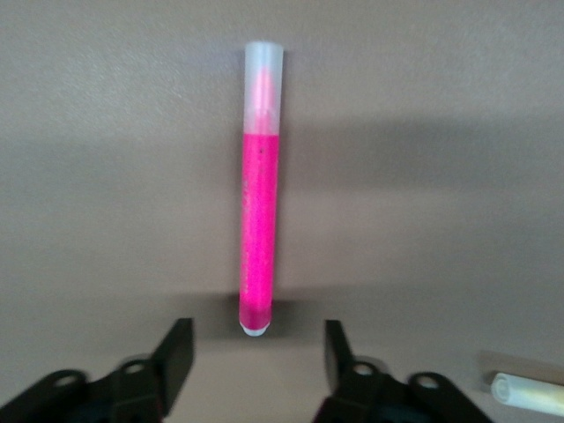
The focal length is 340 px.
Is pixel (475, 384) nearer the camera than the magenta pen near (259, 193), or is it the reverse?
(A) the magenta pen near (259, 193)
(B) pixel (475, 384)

(A)

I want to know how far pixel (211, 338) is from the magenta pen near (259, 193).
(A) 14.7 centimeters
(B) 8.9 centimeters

(B)

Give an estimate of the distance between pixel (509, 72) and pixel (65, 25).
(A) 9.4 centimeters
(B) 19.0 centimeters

(B)

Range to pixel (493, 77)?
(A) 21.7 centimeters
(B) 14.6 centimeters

(B)

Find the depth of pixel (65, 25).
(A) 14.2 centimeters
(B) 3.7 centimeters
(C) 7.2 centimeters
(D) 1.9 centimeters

(A)

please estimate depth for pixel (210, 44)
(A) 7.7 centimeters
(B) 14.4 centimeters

(B)

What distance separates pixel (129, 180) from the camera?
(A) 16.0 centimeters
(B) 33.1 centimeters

(A)

